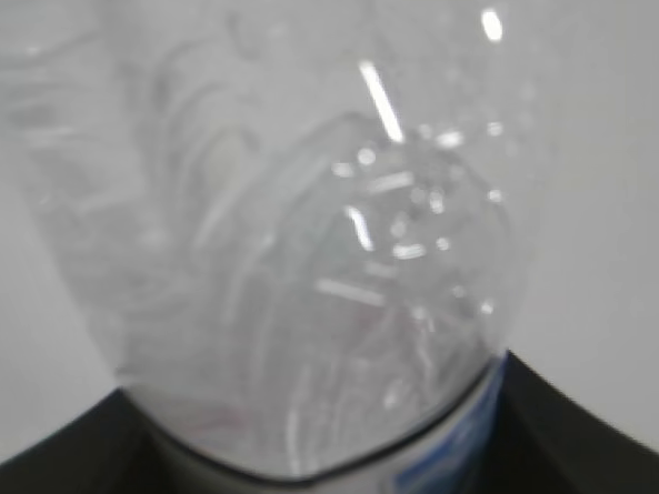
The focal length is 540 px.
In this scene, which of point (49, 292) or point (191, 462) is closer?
point (191, 462)

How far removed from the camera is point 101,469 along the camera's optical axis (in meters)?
0.07

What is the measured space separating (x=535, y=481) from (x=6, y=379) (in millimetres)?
278

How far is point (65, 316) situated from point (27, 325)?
24 millimetres

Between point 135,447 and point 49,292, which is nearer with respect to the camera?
point 135,447

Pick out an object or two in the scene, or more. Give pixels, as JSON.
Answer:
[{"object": "ribbed bottle", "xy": [299, 232]}]

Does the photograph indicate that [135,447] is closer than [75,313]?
Yes

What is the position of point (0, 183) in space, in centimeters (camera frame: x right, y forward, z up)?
(-16.5, 27.6, 3.2)

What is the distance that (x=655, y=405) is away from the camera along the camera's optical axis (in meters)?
0.34

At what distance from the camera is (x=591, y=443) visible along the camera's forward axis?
0.07 metres

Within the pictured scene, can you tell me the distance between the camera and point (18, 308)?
0.28 meters

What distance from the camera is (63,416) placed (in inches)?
12.15

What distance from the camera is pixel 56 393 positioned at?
11.96 inches

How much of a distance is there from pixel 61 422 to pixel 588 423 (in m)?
0.30

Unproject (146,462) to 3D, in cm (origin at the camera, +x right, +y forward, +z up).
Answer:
(-2.5, 7.7, -2.9)

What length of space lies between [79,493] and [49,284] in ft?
0.88

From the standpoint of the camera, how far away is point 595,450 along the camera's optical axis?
0.07m

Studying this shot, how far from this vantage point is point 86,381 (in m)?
0.32
